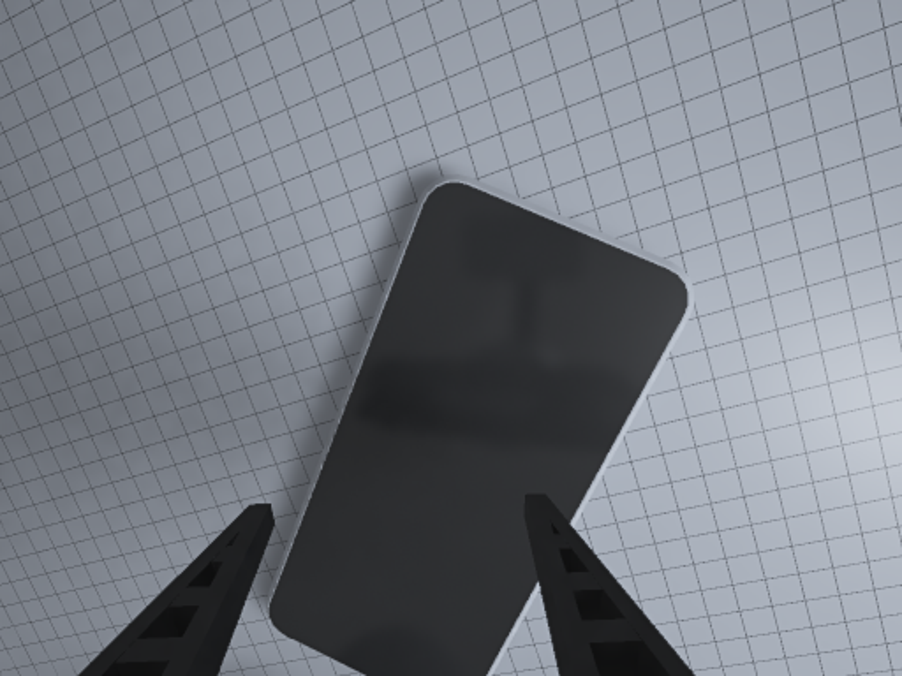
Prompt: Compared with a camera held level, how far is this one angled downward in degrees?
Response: 76°.

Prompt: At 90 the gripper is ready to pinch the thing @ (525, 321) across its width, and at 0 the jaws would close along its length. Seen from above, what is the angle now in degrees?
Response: 66°.

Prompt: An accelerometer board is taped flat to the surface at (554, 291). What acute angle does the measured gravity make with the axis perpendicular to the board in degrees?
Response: 0°.

